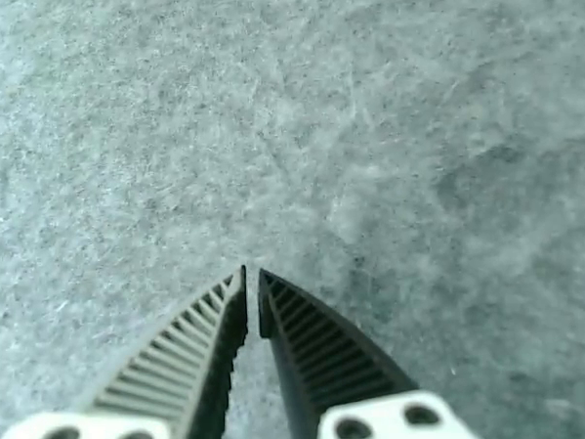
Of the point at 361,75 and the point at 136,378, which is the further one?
the point at 361,75

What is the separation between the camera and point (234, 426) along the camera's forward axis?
0.480ft

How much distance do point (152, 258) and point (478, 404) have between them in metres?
0.123

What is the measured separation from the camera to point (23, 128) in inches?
7.65

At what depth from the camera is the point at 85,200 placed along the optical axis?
0.179m

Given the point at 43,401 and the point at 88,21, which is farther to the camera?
the point at 88,21

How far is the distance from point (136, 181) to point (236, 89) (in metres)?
0.056

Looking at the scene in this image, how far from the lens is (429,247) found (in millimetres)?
156

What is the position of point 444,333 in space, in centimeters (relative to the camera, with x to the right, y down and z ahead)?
(5.1, 3.8, 14.7)

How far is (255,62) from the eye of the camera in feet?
0.619

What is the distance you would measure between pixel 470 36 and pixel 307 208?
0.322 feet

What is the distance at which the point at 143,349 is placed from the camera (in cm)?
9.6

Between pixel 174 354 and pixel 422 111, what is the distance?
0.422 ft

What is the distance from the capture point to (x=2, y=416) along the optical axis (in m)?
0.157

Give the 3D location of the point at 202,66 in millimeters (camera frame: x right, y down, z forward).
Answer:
(-39, -66, 192)

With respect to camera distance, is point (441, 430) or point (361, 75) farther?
point (361, 75)

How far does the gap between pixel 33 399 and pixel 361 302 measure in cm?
12.1

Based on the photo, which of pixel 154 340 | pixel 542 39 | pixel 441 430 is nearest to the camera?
pixel 441 430

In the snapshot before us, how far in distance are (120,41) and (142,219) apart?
0.088m

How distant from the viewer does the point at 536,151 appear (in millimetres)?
162

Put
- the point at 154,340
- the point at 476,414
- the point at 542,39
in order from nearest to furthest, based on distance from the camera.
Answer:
1. the point at 154,340
2. the point at 476,414
3. the point at 542,39

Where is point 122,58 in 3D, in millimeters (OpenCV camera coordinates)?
(-76, -72, 199)

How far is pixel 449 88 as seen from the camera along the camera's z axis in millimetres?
173
